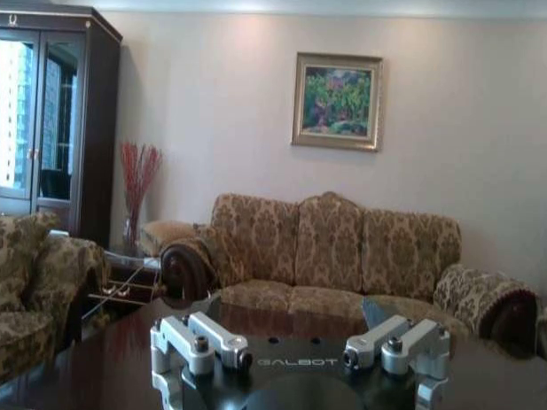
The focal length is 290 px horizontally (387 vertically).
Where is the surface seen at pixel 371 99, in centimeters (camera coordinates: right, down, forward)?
(91.9, -73.8, 270.1)

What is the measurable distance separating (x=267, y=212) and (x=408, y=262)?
46.41 inches

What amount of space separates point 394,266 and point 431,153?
94.4cm

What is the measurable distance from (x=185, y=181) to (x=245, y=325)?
1.898 m

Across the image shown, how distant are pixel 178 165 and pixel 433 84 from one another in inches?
98.29

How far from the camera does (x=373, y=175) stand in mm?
2695

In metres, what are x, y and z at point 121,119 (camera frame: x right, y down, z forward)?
(-1.586, -0.671, 2.999)

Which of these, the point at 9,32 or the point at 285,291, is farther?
the point at 9,32

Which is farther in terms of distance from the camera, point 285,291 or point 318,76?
point 318,76

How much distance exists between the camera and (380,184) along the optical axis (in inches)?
105.67

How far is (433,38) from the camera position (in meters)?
2.678

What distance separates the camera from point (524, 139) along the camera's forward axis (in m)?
2.558

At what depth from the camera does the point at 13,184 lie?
2670 mm

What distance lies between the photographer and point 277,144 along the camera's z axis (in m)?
2.806

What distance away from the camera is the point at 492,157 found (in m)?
2.583

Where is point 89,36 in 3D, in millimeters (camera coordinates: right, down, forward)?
(-1650, -1130, 2579)

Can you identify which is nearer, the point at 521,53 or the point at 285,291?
the point at 285,291

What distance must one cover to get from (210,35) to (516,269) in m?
3.281

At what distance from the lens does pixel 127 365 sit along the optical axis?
2.670 feet

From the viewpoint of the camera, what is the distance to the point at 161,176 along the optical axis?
292.3cm

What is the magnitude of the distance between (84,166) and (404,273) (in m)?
2.850
